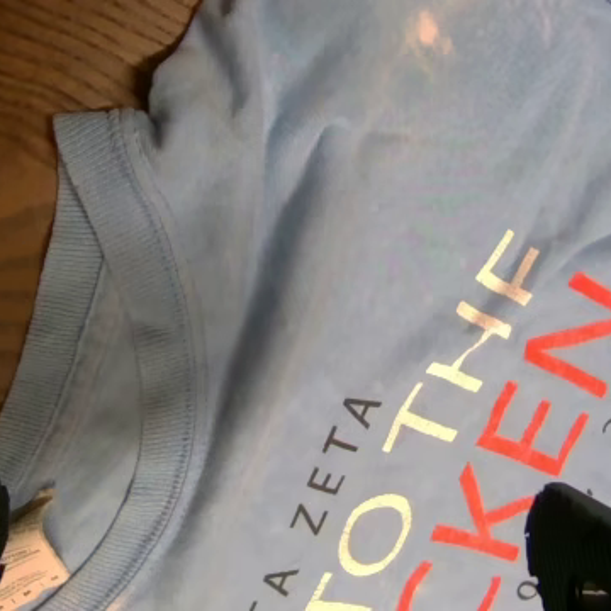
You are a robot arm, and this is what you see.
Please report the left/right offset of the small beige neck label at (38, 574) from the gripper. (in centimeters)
7.4 centimetres left
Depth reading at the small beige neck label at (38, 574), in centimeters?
roughly 17.6 centimetres
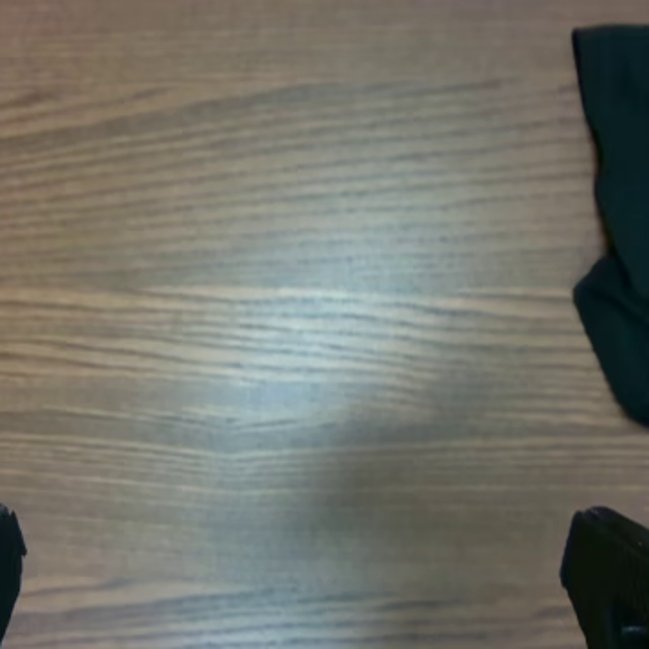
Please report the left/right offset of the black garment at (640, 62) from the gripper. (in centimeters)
18.5 centimetres right
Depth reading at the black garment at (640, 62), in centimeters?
roughly 31.0 centimetres
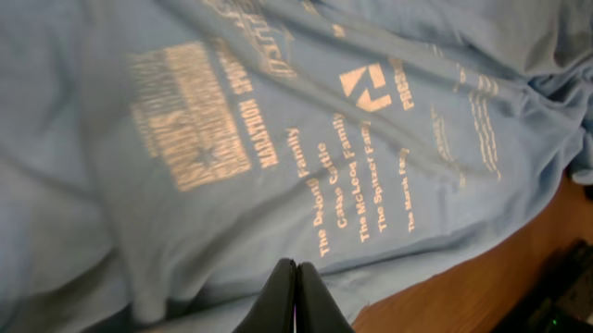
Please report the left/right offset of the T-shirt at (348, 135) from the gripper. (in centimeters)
4.1 centimetres right
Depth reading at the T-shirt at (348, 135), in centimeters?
roughly 24.0 centimetres
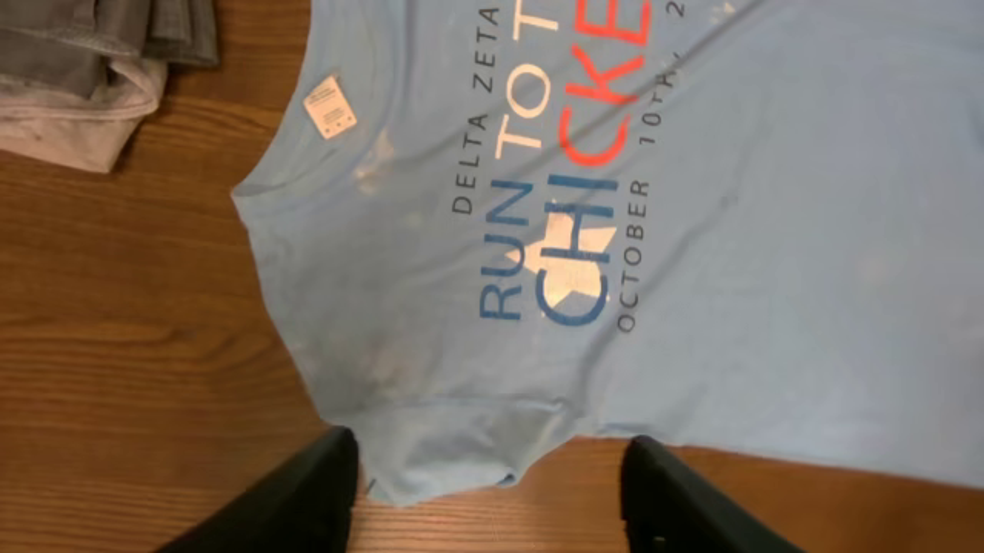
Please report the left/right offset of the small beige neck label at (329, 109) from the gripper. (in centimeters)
11.3 centimetres left
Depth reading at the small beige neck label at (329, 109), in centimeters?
roughly 34.2 centimetres
